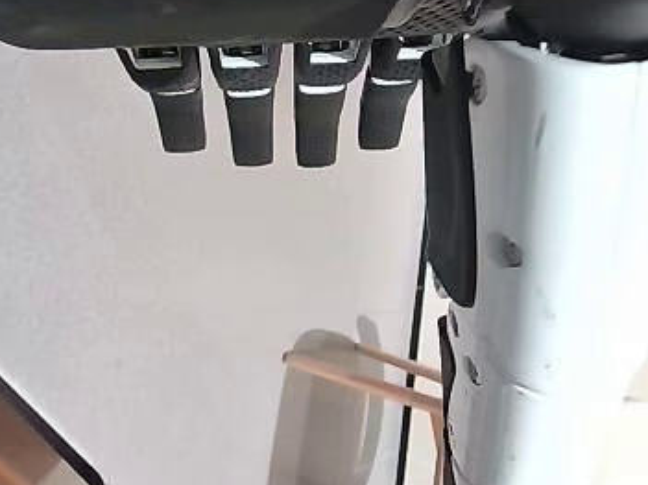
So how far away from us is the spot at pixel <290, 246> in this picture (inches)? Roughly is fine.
46 in
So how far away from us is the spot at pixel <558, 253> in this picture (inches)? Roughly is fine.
3 in
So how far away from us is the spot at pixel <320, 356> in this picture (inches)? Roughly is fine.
52 in
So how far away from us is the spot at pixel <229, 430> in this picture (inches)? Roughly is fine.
42 in
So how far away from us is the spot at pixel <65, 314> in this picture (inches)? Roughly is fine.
29 in
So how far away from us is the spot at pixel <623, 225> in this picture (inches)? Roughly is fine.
3 in
